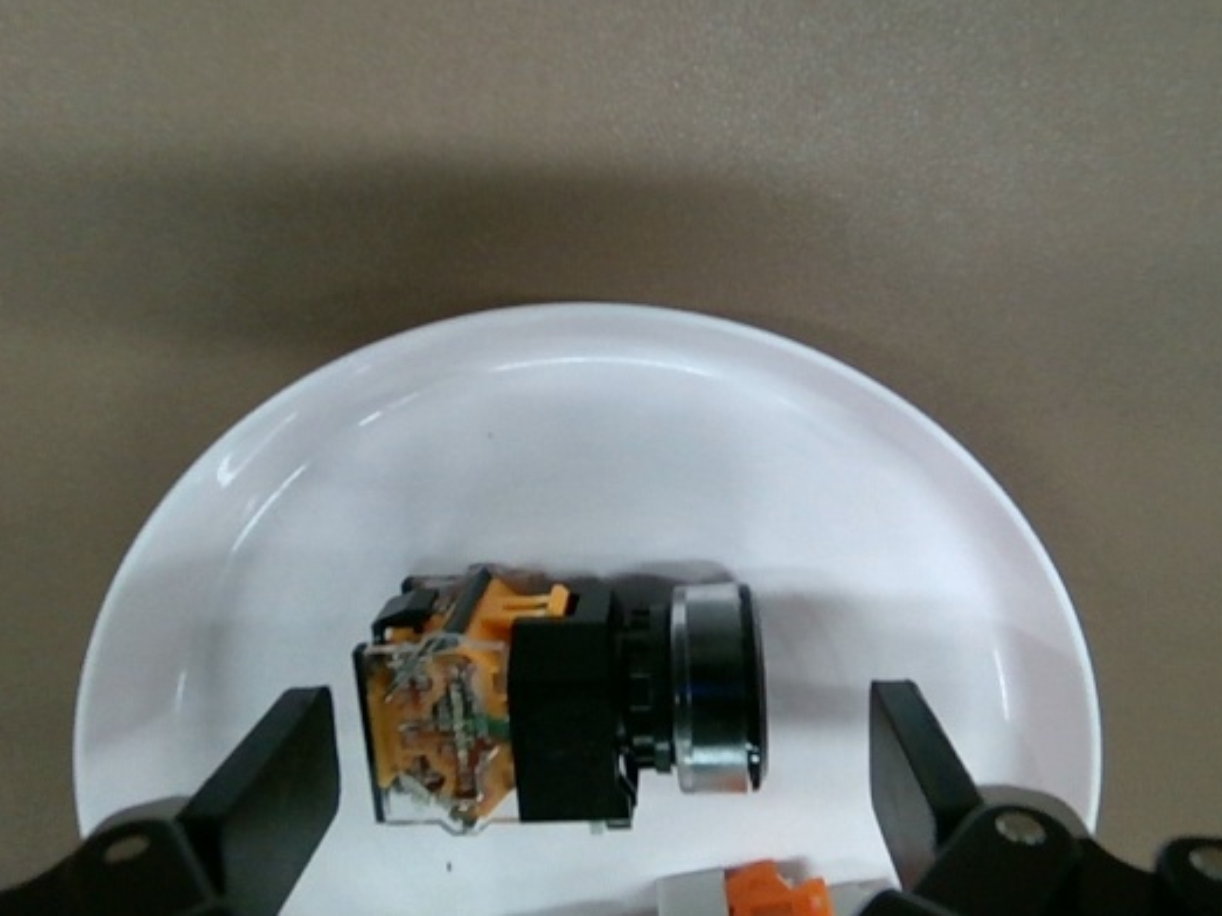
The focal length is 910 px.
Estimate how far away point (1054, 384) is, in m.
0.17
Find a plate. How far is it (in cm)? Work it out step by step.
Location: (596, 438)
Edge pixels: (95, 632), (1067, 595)
Size in pixels = sqrt((1067 - 95)**2 + (632 - 595)**2) = 973 px
Actual size ~ 16.8 cm
Depth = focal length * actual size / size in pixels = 910 * 16.8 / 973 = 15.7 cm
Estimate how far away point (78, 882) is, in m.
0.10
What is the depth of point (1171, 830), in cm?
19.0
